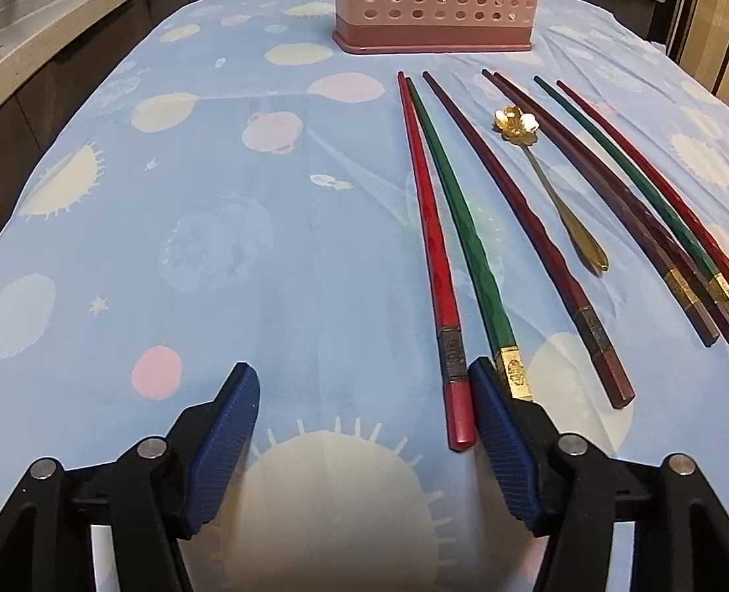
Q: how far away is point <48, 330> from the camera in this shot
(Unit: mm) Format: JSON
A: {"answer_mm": 130}
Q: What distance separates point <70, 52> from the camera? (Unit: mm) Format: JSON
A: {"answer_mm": 360}
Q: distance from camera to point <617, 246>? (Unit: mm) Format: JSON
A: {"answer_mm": 159}
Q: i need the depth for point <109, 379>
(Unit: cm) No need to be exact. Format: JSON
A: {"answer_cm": 12}
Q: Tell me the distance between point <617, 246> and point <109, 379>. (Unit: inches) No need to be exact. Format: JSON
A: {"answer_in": 8}
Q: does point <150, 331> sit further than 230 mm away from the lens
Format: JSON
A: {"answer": false}
